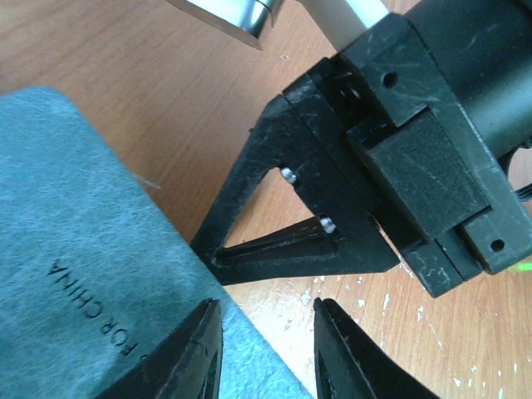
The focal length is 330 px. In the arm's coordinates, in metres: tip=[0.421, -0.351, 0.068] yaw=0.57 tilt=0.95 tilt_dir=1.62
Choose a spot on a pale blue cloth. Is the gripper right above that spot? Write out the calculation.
Pale blue cloth: at (76, 214)
Spot straight below the gripper: (235, 319)
Error right in the image ≈ -0.052 m
Error up in the image ≈ 0.028 m
Image right, in the arm's axes = (cos(yaw), sin(yaw)) = (cos(0.57), sin(0.57)) = (0.842, 0.540)
Image up, in the arm's axes = (-sin(yaw), cos(yaw)) = (-0.540, 0.842)
Move = error right × image right + error up × image up = -0.052 × (0.842, 0.540) + 0.028 × (-0.540, 0.842) = (-0.059, -0.005) m
Target = tip + move = (0.421, -0.351) + (-0.059, -0.005) = (0.362, -0.356) m
Length of the move = √((-0.059)² + (-0.005)²) = 0.059 m
Lined up (within 0.02 m)? 0.059 ≥ 0.02, so no
